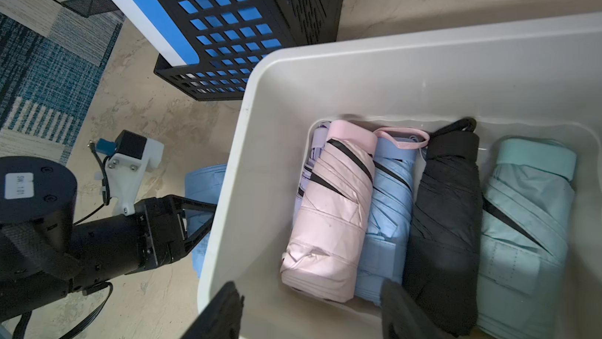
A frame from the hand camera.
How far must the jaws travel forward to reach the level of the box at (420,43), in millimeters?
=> 129 millimetres
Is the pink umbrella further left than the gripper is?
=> No
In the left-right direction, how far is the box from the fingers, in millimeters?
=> Right 77 millimetres
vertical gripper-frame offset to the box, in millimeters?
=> Up 75 millimetres
